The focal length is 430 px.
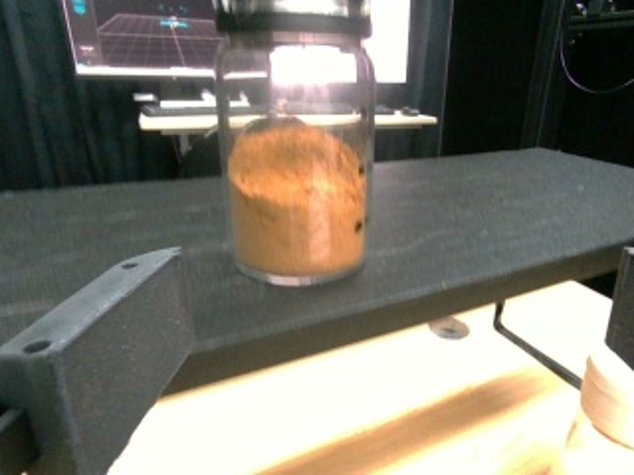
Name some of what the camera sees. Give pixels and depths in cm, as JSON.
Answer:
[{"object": "jar", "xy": [296, 179], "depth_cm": 13.6}]

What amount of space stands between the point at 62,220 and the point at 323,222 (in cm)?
13.6

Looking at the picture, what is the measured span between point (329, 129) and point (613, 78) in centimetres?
135.5

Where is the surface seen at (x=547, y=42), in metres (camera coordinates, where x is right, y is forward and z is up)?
(0.696, 1.231, 0.589)

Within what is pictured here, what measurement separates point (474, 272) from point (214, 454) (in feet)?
0.711

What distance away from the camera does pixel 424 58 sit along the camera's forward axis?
213.3 centimetres

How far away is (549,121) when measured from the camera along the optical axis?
128.8 cm

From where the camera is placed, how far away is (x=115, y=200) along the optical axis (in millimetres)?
239

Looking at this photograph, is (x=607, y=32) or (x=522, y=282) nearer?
(x=522, y=282)

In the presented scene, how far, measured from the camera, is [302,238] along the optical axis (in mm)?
143

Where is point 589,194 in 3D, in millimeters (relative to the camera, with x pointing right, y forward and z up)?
(172, 256, 27)

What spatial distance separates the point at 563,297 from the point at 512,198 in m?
0.292

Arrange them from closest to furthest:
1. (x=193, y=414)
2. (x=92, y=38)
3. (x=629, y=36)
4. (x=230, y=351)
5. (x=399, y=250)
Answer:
(x=230, y=351) → (x=399, y=250) → (x=193, y=414) → (x=629, y=36) → (x=92, y=38)

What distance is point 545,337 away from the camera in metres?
0.397

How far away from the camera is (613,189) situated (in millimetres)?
270

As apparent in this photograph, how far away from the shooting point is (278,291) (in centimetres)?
14.4

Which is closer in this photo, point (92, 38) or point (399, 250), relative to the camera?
point (399, 250)

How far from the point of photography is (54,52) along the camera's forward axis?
5.611ft
